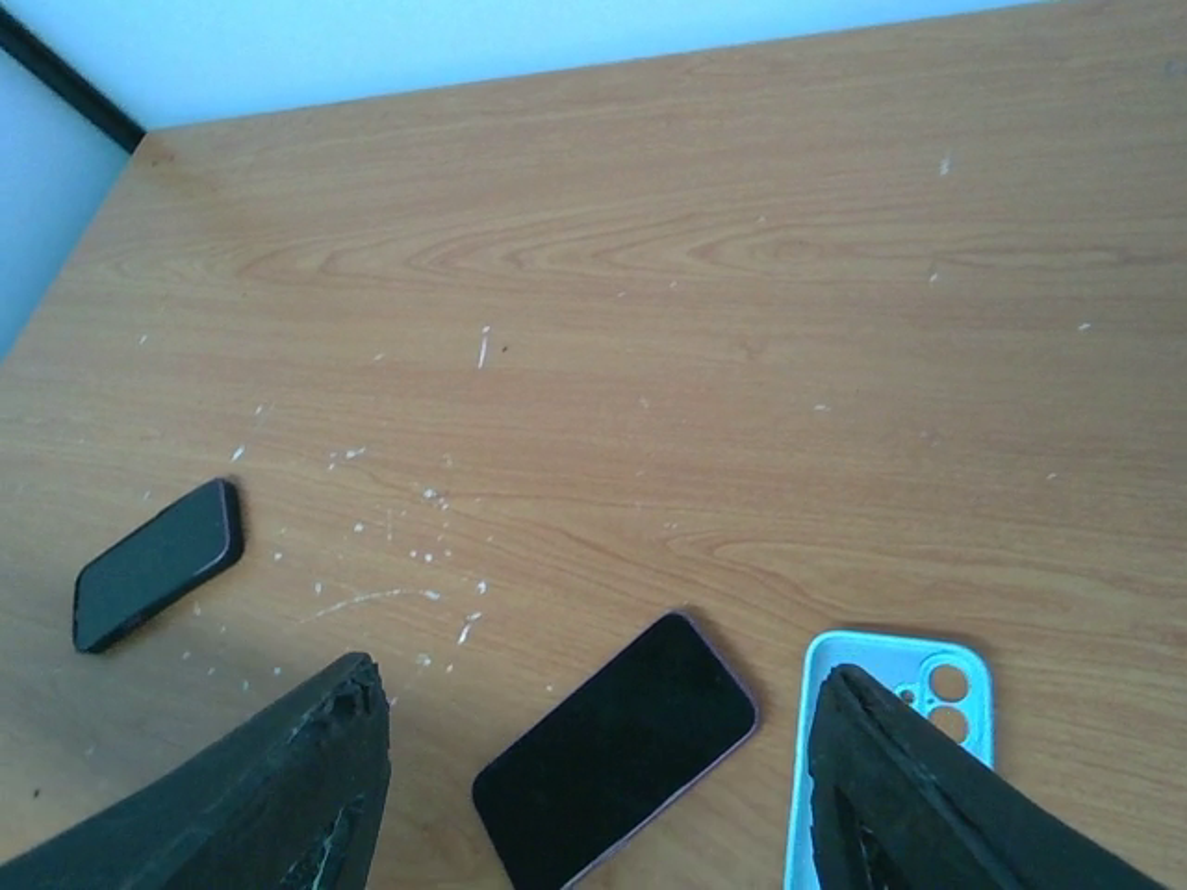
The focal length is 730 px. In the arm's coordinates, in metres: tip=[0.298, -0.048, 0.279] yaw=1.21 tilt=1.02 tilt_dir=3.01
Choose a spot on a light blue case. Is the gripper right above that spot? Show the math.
Light blue case: at (900, 662)
Where the gripper would land: (818, 788)
Error right in the picture ≈ 0.043 m
Error up in the picture ≈ 0.050 m
Picture right, in the arm's axes = (cos(yaw), sin(yaw)) = (cos(1.21), sin(1.21)) = (0.353, 0.936)
Picture up, in the arm's axes = (-sin(yaw), cos(yaw)) = (-0.936, 0.353)
Move = error right × picture right + error up × picture up = 0.043 × (0.353, 0.936) + 0.050 × (-0.936, 0.353) = (-0.032, 0.058) m
Goal = tip + move = (0.298, -0.048) + (-0.032, 0.058) = (0.266, 0.010) m
Length of the move = √((-0.032)² + 0.058²) = 0.066 m
Lined up (within 0.02 m)? 0.066 ≥ 0.02, so no
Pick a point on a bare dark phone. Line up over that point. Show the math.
Bare dark phone: at (661, 714)
Where the gripper would land: (818, 788)
Error right in the picture ≈ -0.068 m
Error up in the picture ≈ 0.034 m
Picture right, in the arm's axes = (cos(yaw), sin(yaw)) = (cos(1.21), sin(1.21)) = (0.353, 0.936)
Picture up, in the arm's axes = (-sin(yaw), cos(yaw)) = (-0.936, 0.353)
Move = error right × picture right + error up × picture up = -0.068 × (0.353, 0.936) + 0.034 × (-0.936, 0.353) = (-0.056, -0.052) m
Goal = tip + move = (0.298, -0.048) + (-0.056, -0.052) = (0.242, -0.100) m
Length of the move = √((-0.056)² + (-0.052)²) = 0.076 m
Lined up to begin with (within 0.02 m)? 0.076 ≥ 0.02, so no
